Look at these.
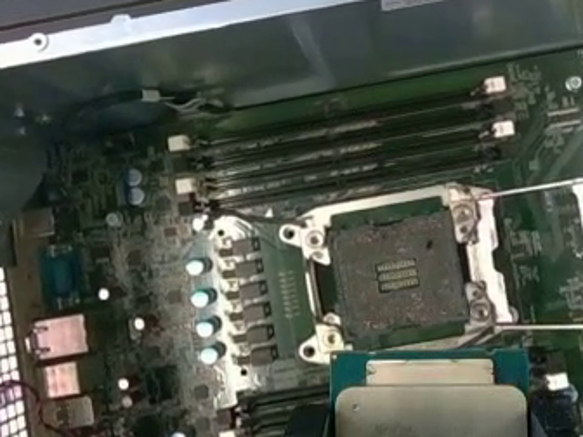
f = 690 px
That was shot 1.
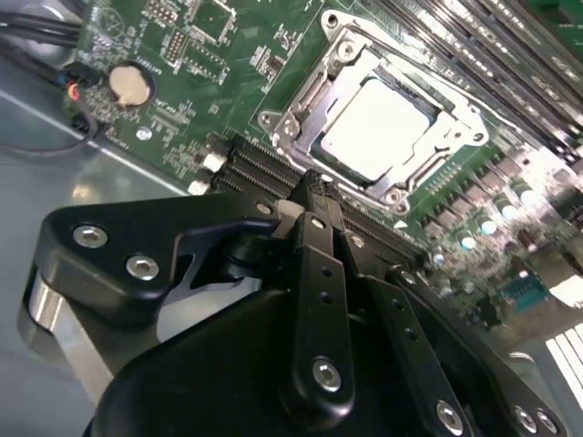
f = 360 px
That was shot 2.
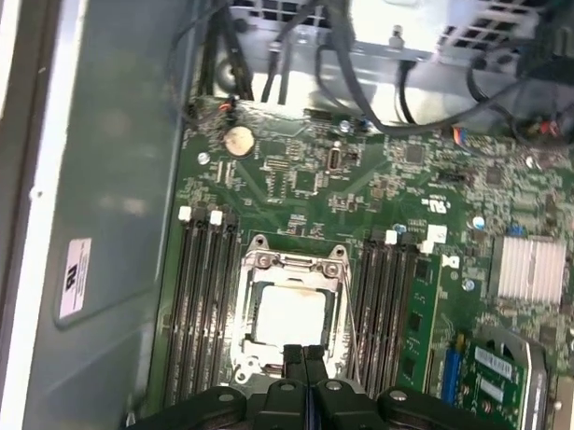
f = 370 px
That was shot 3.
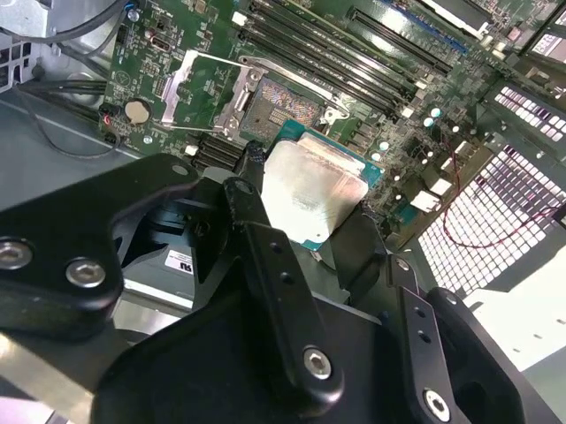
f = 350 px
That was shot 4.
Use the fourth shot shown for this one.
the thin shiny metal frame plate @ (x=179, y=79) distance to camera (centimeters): 24.3
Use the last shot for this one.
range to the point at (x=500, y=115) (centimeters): 26.9
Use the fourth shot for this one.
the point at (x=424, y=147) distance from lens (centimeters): 31.4
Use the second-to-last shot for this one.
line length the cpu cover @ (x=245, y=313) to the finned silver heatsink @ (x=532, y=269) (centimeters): 19.7
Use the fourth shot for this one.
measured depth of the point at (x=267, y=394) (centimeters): 6.1
